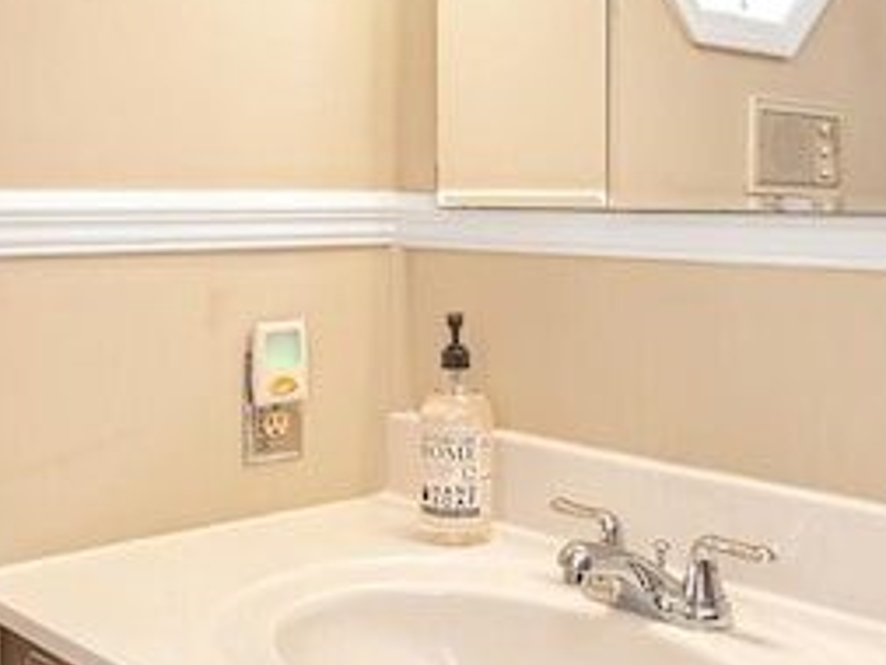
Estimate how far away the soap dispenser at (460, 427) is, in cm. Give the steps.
Edges: (455, 309), (454, 544)
Actual span ≈ 25.0 cm
Span in the image = √((455 − 454)² + (544 − 309)²) = 235 px
Focal length ≈ 1450 px
Depth = focal length × actual span / span in the image = 1450 × 25.0 / 235 = 154.3 cm
